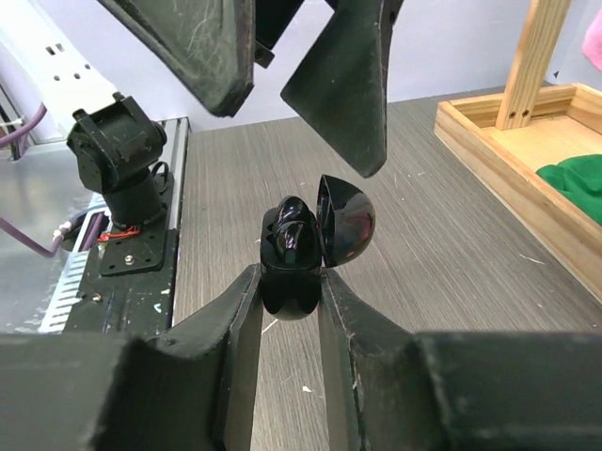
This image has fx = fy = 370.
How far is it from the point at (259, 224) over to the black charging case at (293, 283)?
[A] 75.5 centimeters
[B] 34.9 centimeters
B
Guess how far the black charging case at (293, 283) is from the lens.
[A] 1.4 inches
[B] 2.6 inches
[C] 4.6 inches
C
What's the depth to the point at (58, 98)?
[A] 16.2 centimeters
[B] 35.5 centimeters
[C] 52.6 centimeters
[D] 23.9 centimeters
B
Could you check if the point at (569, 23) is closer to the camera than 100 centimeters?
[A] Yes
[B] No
A
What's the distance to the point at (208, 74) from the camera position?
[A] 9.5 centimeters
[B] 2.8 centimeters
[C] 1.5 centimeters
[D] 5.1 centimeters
A
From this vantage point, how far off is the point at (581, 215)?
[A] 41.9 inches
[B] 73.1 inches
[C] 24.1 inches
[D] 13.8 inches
D
